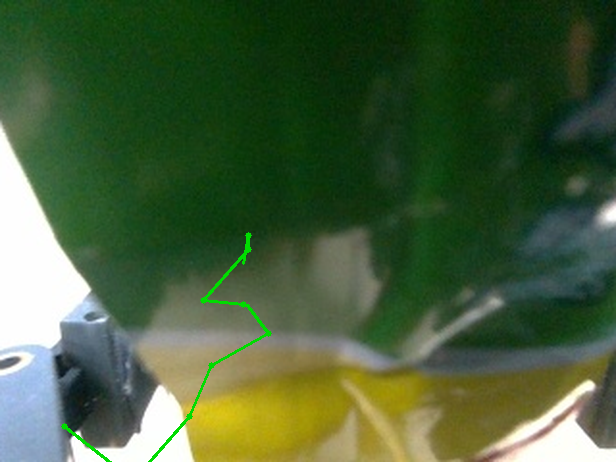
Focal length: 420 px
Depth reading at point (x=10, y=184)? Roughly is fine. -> 283 mm.
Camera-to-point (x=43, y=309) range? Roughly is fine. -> 184 mm.
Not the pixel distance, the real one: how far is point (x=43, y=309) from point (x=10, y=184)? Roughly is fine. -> 148 mm.
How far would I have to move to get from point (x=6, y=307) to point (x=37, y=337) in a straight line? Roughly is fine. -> 29 mm.
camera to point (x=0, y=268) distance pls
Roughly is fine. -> 207 mm.
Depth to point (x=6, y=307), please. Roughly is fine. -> 184 mm.
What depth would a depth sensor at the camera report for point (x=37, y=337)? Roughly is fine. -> 169 mm.
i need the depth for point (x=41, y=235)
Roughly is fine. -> 231 mm.
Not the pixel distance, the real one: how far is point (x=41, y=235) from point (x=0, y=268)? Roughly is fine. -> 29 mm.
